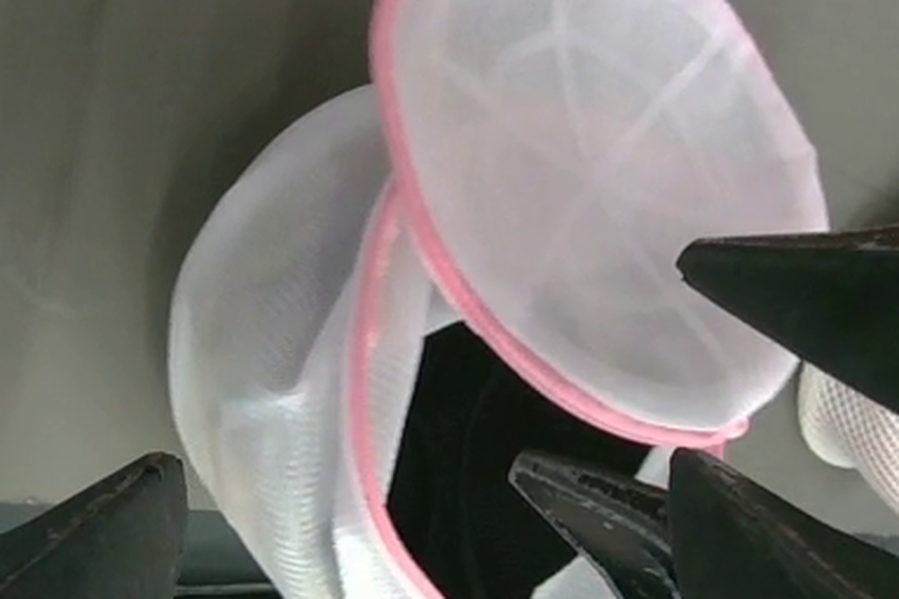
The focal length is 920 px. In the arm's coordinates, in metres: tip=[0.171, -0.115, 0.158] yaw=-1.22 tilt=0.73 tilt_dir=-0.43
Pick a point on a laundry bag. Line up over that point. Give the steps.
Laundry bag: at (574, 113)
Spot straight below the gripper: (214, 308)
Error right in the image ≈ 0.113 m
Error up in the image ≈ 0.039 m
Image right, in the arm's axes = (cos(yaw), sin(yaw)) = (cos(-1.22), sin(-1.22)) = (0.344, -0.939)
Image up, in the arm's axes = (-sin(yaw), cos(yaw)) = (0.939, 0.344)
Move = error right × image right + error up × image up = 0.113 × (0.344, -0.939) + 0.039 × (0.939, 0.344) = (0.075, -0.093) m
Goal = tip + move = (0.171, -0.115) + (0.075, -0.093) = (0.246, -0.208) m
Length of the move = √(0.075² + (-0.093)²) = 0.119 m
Lined up already (within 0.02 m)? 0.119 ≥ 0.02, so no
